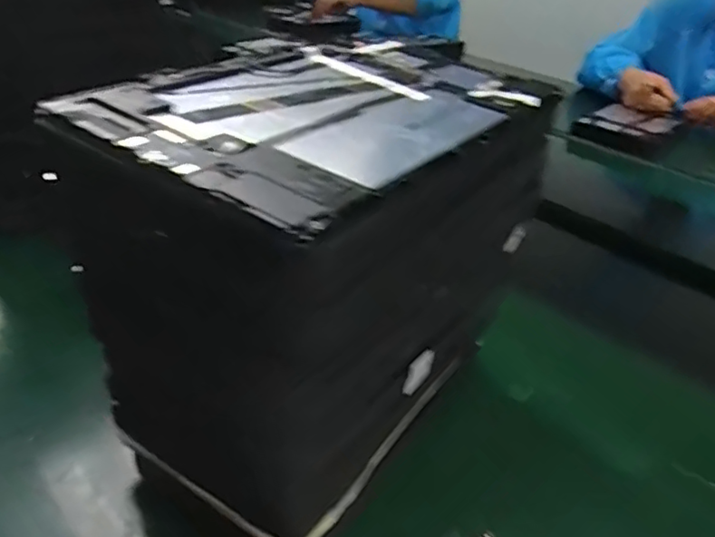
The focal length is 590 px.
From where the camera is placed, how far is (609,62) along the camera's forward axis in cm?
128.9

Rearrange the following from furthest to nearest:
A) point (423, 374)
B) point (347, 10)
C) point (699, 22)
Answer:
point (347, 10) → point (699, 22) → point (423, 374)

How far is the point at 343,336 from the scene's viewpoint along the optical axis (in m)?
0.286

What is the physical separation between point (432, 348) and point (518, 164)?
0.386 ft

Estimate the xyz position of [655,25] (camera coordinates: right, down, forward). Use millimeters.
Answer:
(658, -535, 1305)

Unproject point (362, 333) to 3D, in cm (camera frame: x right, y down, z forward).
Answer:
(0.2, 3.1, 28.7)

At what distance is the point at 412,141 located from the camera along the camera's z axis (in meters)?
0.267

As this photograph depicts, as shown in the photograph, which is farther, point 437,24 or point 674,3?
point 437,24

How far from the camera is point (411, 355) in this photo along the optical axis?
32.7 centimetres

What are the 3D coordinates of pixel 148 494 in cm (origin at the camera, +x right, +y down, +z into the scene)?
(-14.0, 15.2, 39.6)

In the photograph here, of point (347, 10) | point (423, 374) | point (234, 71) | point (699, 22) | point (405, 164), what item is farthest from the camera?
point (347, 10)

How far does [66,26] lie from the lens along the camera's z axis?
0.645 m

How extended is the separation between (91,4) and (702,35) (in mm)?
1220

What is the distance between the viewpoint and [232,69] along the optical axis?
1.032 feet

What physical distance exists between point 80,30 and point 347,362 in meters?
0.576

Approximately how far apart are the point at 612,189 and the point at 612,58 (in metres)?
0.283

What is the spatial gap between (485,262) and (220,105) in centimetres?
18.2

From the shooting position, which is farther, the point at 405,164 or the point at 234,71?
the point at 234,71

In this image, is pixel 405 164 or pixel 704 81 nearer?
pixel 405 164

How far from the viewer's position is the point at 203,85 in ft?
0.960

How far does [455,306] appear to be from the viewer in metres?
0.356

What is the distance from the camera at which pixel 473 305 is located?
381mm

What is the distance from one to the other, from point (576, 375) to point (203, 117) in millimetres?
463
